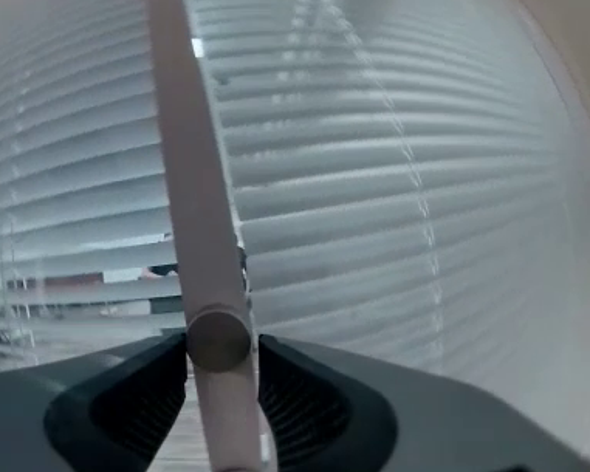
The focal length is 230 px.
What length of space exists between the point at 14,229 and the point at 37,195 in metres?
0.03

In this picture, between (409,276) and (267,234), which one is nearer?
(267,234)

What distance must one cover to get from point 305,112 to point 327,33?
101 mm

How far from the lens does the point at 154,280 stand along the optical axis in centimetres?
12.2

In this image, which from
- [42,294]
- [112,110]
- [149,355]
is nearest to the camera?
[149,355]

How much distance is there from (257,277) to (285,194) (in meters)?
0.06

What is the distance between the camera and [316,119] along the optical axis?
165 millimetres

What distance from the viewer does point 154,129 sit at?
5.01 inches

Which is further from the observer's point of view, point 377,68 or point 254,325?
point 377,68

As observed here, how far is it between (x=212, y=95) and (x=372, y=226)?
0.15m

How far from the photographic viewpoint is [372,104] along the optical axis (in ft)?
0.60

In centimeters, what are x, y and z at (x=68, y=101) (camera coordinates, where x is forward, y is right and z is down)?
(10.7, -16.6, -10.6)

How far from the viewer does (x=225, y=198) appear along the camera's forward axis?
119mm

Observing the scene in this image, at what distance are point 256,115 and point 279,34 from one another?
3.63 inches

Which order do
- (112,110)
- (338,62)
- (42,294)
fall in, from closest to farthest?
(42,294), (112,110), (338,62)

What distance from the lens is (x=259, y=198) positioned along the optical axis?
5.75 inches

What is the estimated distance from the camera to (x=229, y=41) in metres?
0.15

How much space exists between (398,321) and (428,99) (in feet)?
0.65

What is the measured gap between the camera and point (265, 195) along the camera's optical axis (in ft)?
0.48

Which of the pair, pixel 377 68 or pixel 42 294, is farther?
pixel 377 68

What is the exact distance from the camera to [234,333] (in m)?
0.10

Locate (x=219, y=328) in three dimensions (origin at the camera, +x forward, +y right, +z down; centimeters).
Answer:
(9.8, -3.2, 4.2)

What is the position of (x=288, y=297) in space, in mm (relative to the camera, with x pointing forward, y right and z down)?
(146, -3, 38)
